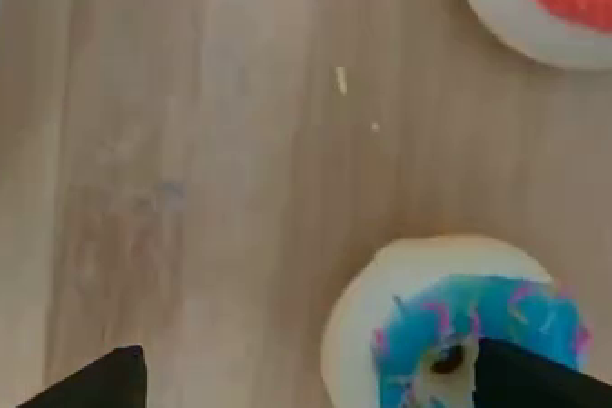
> After turning this image 90 degrees to the right, is the tiny blue donut located at (444, 374) in the top or bottom half?
1: top
2: bottom
2
> If you covered the right half of this photo with your hand, would most of the tiny blue donut located at (444, 374) still be visible?
1: yes
2: no
2
